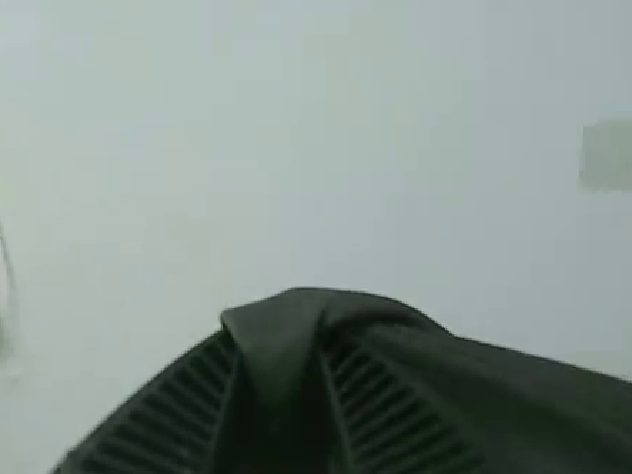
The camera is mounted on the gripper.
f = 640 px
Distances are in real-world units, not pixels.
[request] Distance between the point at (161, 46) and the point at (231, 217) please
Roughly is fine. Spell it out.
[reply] Six inches.
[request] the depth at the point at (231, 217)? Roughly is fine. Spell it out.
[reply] Twenty-two inches.
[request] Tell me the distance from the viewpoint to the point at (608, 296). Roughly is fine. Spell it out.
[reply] Twenty-two inches.
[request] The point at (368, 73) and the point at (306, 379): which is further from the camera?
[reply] The point at (368, 73).
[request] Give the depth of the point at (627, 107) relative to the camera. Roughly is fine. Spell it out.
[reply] Twenty-one inches.
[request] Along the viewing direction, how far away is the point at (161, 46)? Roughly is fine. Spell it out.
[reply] Twenty-one inches.
